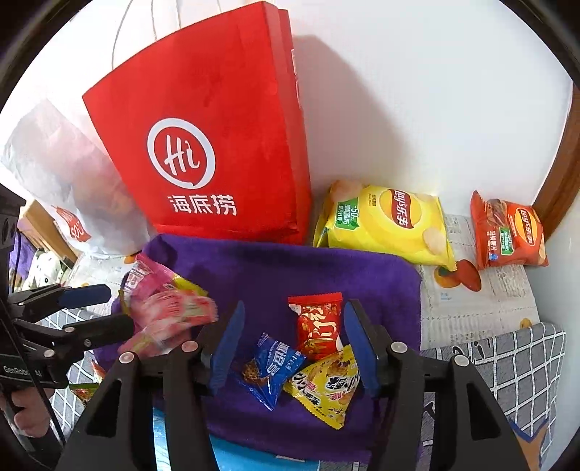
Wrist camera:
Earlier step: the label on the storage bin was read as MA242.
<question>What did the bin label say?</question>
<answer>MA242</answer>
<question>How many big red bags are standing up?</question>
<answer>There is one big red bag.</answer>
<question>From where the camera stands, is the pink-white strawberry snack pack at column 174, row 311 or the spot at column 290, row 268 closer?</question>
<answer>pink-white strawberry snack pack</answer>
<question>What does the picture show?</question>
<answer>A black gripper is over a purple container holding colourful snack packets, with a red bag and more packets behind it.</answer>
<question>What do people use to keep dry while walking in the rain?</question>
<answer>An umbrella</answer>
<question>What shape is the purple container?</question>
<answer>It is roughly rectangular with rounded corners.</answer>
